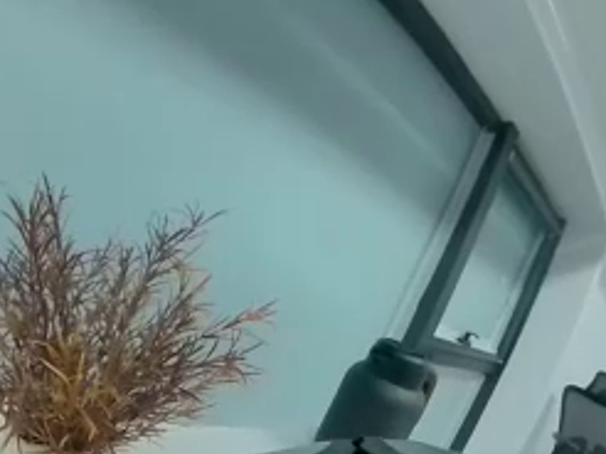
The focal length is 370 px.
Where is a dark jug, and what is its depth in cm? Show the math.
Location: (375, 391)
Opposite edges: (340, 383), (417, 421)
Apparent span = sqrt((417 - 340)**2 + (421 - 383)**2) = 86 px
True span ~ 13.1 cm
Distance from the camera = focal length * true span / apparent span = 370 * 13.1 / 86 = 56.4 cm
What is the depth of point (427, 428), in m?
1.706
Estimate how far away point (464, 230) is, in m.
1.284
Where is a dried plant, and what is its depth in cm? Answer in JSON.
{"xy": [92, 334], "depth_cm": 22.7}
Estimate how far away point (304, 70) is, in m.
0.820
